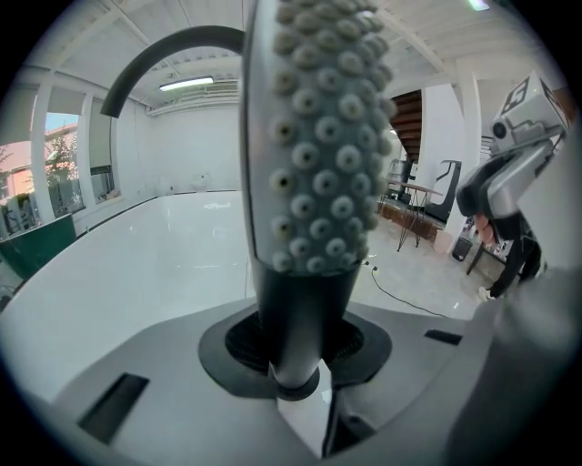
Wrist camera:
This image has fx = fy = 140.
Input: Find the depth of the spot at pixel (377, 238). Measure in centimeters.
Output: 163 centimeters.
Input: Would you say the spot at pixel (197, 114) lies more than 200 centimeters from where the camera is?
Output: Yes.
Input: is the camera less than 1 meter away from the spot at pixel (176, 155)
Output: No.
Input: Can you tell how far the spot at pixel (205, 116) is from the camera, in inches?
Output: 107 inches.
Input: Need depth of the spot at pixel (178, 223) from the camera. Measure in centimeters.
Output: 73 centimeters.
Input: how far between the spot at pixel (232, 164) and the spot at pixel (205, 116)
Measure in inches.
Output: 62 inches.
